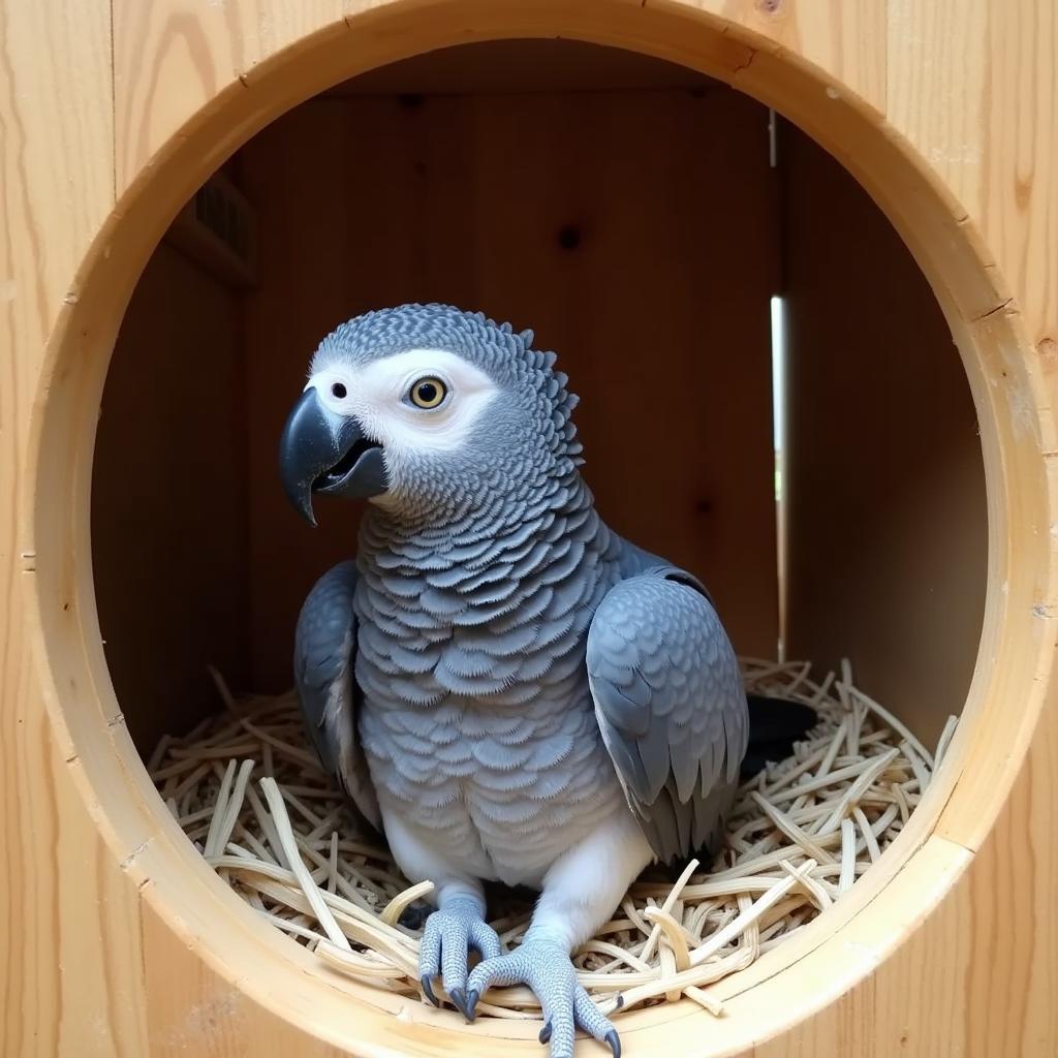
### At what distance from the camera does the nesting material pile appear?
Approx. 399mm.

